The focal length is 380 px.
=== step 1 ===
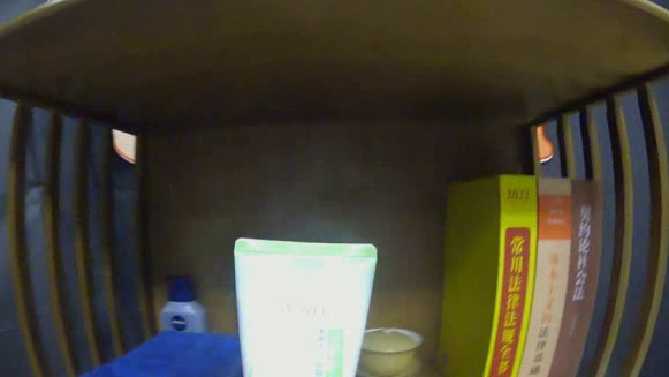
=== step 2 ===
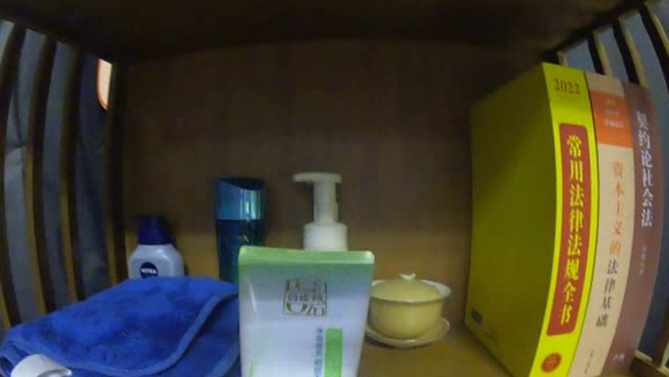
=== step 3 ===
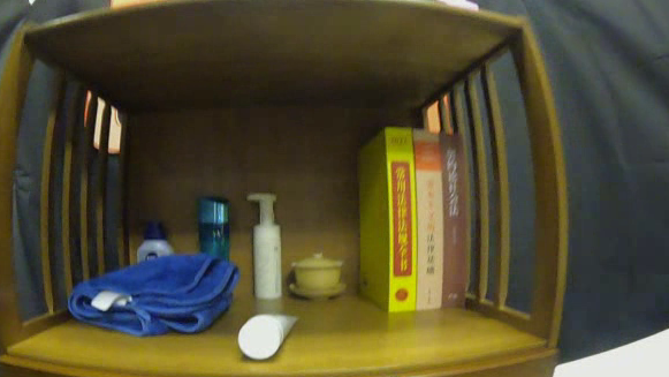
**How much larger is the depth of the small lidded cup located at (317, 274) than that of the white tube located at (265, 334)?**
265 millimeters.

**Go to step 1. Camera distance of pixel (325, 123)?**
491 millimeters.

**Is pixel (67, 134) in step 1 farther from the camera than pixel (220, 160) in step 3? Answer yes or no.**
No.

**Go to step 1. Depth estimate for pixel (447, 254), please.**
465 millimeters.

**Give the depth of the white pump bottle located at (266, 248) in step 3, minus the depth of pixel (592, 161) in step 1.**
249 millimeters.

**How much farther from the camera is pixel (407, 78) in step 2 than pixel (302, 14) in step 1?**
166 millimeters.

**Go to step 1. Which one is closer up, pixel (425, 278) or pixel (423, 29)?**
Pixel (423, 29).

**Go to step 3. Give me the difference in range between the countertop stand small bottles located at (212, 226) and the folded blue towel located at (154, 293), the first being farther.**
214 millimeters.

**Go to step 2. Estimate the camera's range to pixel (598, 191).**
213 millimeters.

